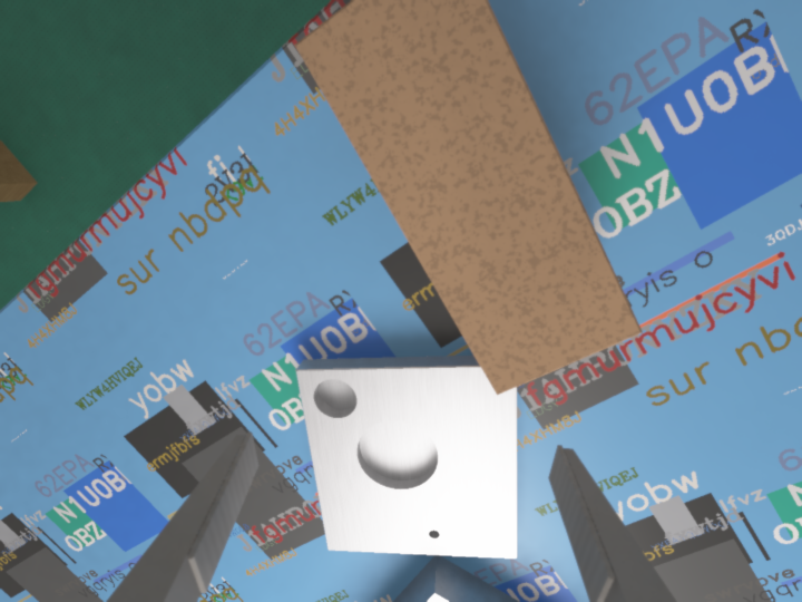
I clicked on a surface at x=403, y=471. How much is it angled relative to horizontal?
0 degrees.

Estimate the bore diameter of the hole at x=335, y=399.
0.8 inches.

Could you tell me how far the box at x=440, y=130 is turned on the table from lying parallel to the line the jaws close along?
58 degrees.

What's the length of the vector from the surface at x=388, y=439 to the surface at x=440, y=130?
5.8 inches.

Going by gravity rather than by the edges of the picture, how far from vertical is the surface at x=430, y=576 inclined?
0 degrees.

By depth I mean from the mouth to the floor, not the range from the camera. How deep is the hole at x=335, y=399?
0.3 inches.

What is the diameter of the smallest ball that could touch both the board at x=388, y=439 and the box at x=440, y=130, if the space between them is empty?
0.4 inches.

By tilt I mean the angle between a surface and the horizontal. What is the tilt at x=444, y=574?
90 degrees.

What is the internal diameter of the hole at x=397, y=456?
1.6 inches.

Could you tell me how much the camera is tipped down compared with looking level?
71 degrees.

